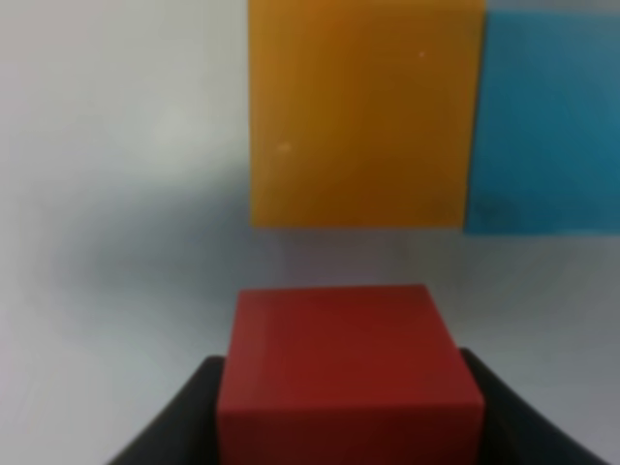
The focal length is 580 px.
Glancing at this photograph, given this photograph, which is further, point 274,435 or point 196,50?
point 196,50

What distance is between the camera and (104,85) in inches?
5.43

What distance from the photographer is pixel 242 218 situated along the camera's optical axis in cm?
14.2

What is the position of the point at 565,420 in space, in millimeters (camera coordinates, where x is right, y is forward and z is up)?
(48, 109, -34)

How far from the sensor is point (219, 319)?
150mm

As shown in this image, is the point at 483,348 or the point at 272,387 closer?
the point at 272,387

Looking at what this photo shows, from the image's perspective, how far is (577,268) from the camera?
0.145 m

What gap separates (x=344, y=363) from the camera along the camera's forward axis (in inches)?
4.07

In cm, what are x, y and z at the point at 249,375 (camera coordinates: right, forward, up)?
(-1.0, 10.0, -2.4)

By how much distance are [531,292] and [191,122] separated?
9.3 centimetres

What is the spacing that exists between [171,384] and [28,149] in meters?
0.069

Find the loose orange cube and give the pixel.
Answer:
[364,111]

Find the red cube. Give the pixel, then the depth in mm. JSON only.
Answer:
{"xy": [349, 372], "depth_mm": 101}

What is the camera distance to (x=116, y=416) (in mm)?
111

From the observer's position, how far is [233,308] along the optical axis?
0.490ft

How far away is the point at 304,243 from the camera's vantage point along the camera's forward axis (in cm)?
14.4

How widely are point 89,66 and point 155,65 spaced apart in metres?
0.015

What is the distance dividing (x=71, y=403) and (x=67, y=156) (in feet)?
0.219
